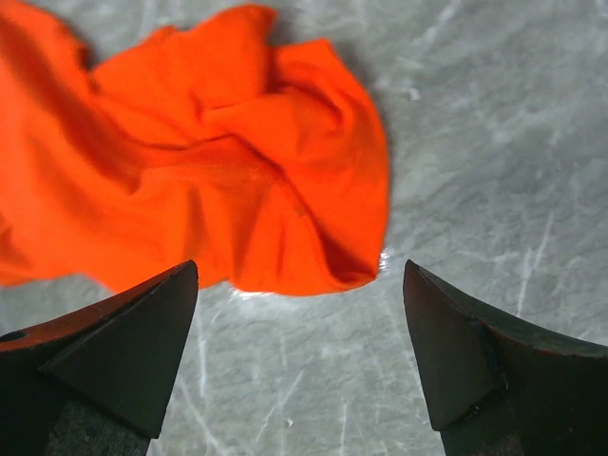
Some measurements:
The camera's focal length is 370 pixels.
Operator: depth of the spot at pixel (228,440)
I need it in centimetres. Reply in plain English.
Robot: Along the camera's viewing axis, the spot at pixel (228,440) is 33.0 cm out.
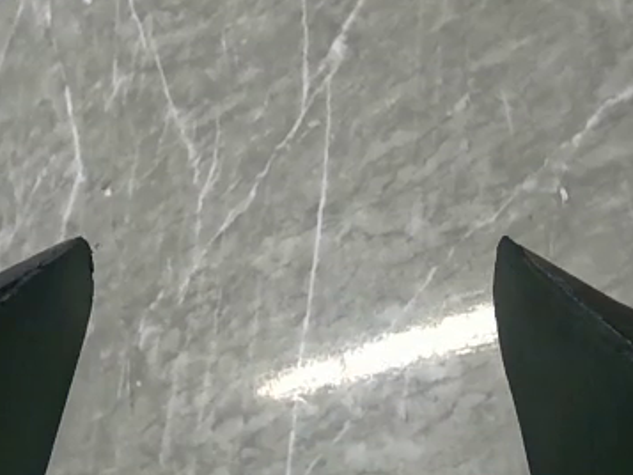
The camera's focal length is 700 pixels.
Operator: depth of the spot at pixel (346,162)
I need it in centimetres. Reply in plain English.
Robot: Along the camera's viewing axis, the spot at pixel (346,162) is 45.3 cm out.
